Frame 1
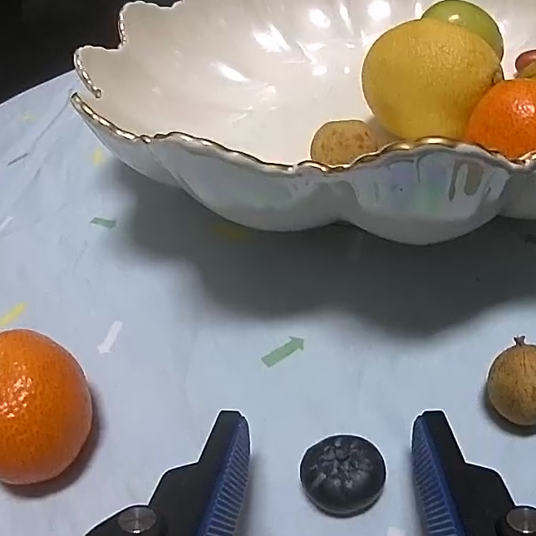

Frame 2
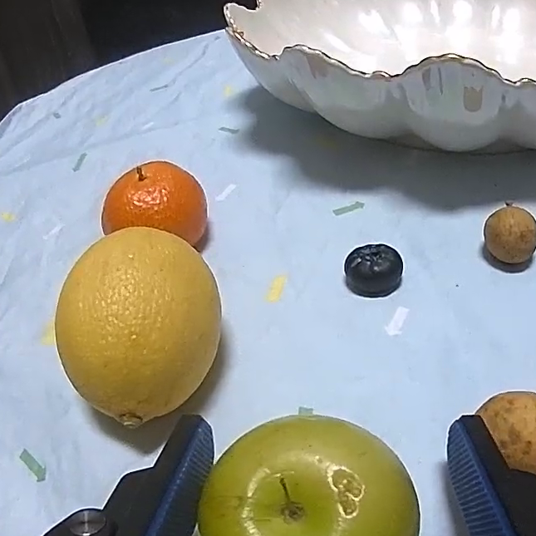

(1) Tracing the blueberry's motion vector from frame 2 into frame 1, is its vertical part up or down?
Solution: down
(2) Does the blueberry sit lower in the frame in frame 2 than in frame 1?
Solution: no
